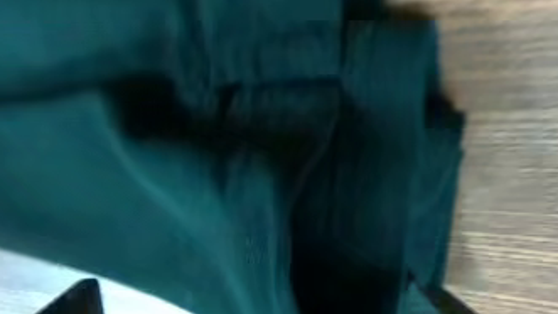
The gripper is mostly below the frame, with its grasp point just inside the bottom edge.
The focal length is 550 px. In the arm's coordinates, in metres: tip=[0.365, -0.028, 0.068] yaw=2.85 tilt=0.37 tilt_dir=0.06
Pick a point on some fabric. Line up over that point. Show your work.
Fabric: pixel (88, 73)
Where the gripper would land: (347, 128)
Error right in the image ~ -0.090 m
Error up in the image ~ -0.007 m (as if seen from straight overhead; perspective puts the point's pixel above the landing spot)
Image right, in the arm's axes = (cos(yaw), sin(yaw)) = (cos(2.85), sin(2.85)) = (-0.958, 0.287)
Image up, in the arm's axes = (-sin(yaw), cos(yaw)) = (-0.287, -0.958)
Move = error right * image right + error up * image up = -0.090 * (-0.958, 0.287) + (-0.007) * (-0.287, -0.958) = (0.088, -0.019) m
Target = tip + move = (0.365, -0.028) + (0.088, -0.019) = (0.453, -0.047) m
Length of the move = sqrt(0.088**2 + (-0.019)**2) = 0.090 m
Already lined up (within 0.02 m)? 0.090 >= 0.02, so no
